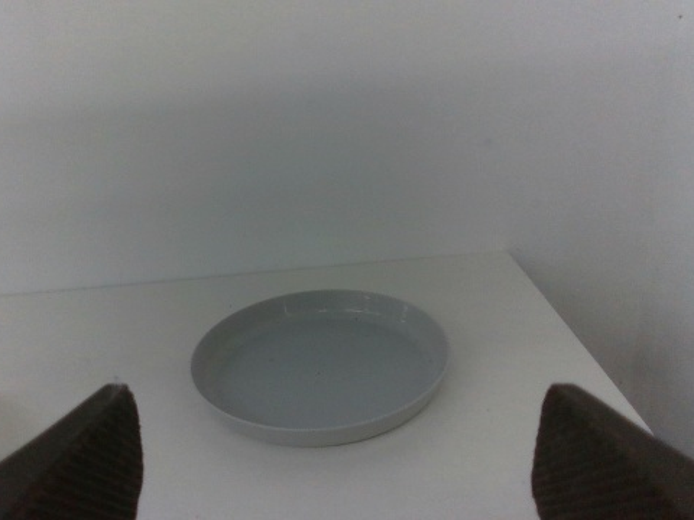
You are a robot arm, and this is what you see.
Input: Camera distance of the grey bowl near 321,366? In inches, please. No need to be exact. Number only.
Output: 19
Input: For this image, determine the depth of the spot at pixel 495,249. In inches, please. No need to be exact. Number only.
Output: 27
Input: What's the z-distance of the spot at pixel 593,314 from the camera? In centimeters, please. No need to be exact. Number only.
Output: 72
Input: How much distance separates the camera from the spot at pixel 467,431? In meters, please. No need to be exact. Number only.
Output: 0.42
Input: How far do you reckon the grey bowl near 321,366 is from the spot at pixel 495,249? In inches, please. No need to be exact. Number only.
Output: 11
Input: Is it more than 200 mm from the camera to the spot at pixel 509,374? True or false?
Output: true
